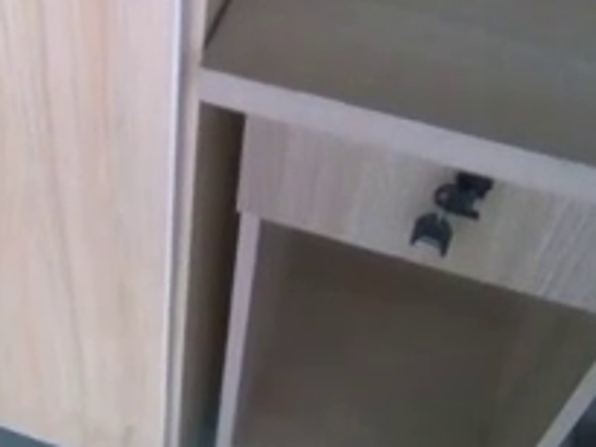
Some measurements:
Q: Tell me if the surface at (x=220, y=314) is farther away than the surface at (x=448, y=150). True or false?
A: True.
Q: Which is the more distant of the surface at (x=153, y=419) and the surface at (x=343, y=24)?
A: The surface at (x=153, y=419).
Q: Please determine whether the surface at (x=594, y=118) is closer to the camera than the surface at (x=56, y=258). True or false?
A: True.
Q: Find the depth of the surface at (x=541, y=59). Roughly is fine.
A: 57 cm.
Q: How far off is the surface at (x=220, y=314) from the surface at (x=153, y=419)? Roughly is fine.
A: 12 cm.
